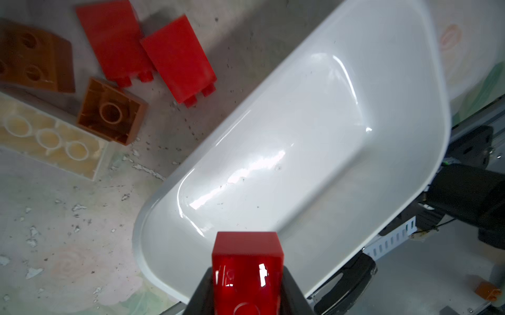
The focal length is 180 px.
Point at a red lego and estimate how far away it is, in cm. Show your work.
Pixel: (109, 22)
Endpoints: (94, 51), (142, 33)
Span in pixels = √((142 - 94)² + (51 - 33)²) = 51 px
Physical span ≈ 3.3 cm
Distance = focal length × physical span / span in pixels = 180 × 3.3 / 51 = 11.6 cm
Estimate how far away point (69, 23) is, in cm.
11.9
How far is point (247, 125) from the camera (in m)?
0.166
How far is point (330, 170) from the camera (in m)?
0.208
